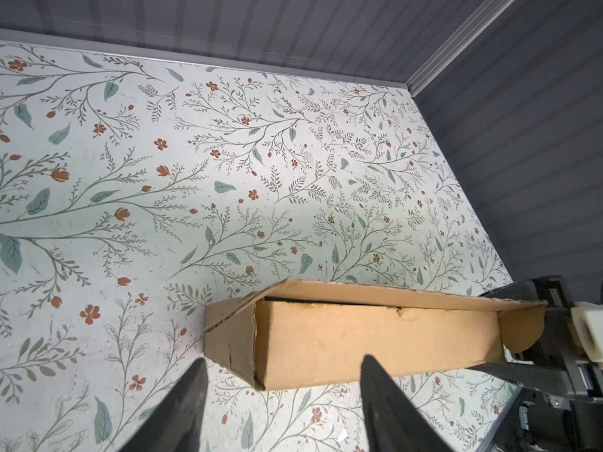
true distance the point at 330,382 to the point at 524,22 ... 86 centimeters
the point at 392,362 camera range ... 20 centimeters
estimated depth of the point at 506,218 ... 72 centimeters
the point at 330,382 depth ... 17 centimeters
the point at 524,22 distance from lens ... 63 centimeters
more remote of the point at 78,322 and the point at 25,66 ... the point at 25,66
